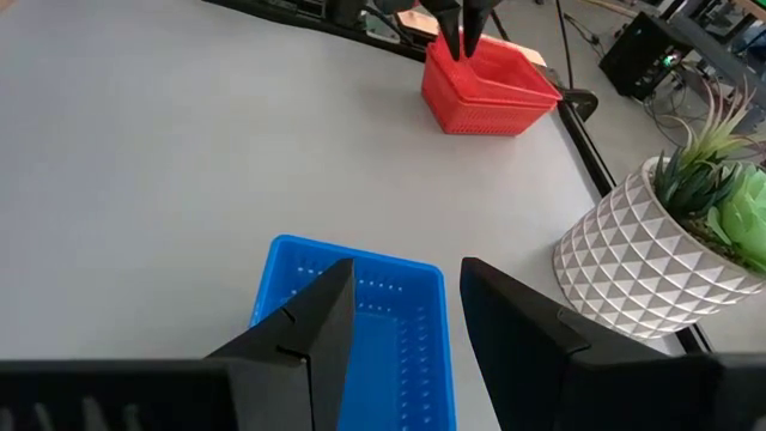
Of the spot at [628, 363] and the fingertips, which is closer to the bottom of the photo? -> The spot at [628, 363] is closer to the bottom edge than the fingertips.
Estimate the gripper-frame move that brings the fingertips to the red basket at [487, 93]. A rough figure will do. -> 11 centimeters to the right, 3 centimeters up and 37 centimeters forward in the gripper frame.
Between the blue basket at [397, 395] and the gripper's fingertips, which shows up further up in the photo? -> In the photo, the gripper's fingertips appear further up.
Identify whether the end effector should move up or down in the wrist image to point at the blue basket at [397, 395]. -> Down, toward the blue basket at [397, 395].
